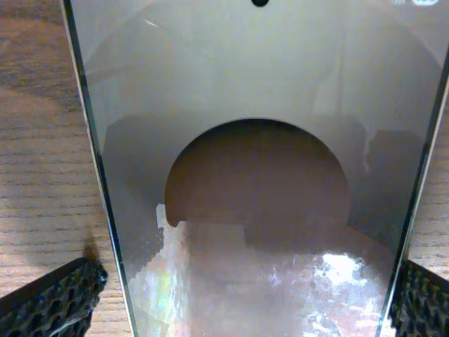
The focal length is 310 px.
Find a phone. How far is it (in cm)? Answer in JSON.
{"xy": [264, 101], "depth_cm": 7.2}
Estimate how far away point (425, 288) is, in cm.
8.0
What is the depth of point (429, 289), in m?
0.08
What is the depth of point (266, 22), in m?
0.07
